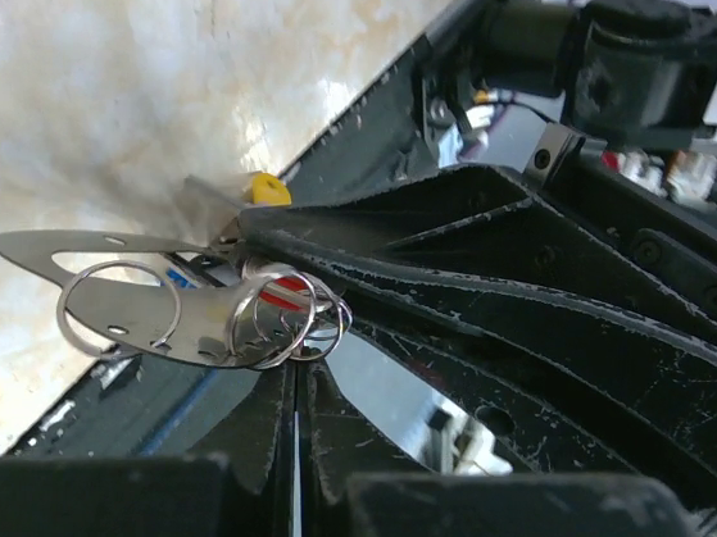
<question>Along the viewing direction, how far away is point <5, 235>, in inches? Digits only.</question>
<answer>6.4</answer>
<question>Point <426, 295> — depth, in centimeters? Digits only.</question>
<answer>13.3</answer>
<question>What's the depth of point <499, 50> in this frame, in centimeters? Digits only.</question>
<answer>39.9</answer>
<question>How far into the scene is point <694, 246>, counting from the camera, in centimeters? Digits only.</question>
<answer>14.1</answer>
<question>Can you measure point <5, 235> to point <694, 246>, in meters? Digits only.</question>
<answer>0.193</answer>
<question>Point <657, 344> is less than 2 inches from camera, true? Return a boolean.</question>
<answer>False</answer>
